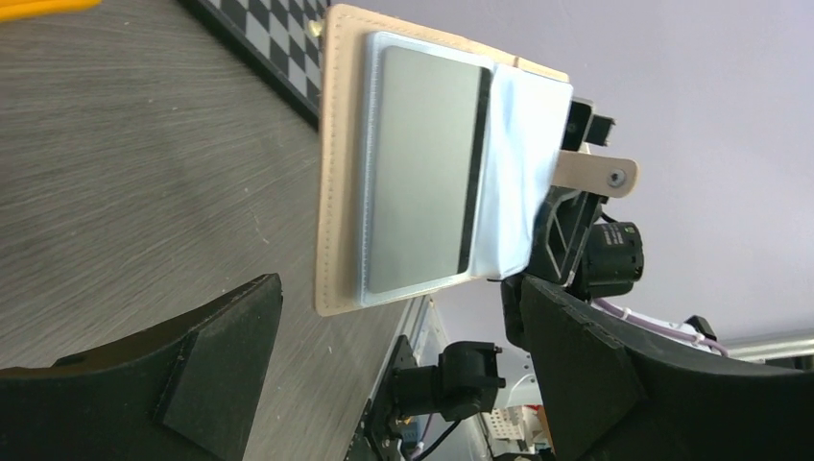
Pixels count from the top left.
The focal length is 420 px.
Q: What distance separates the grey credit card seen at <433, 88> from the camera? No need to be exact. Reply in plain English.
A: Looking through the camera, the grey credit card seen at <433, 88> is about 6 inches away.
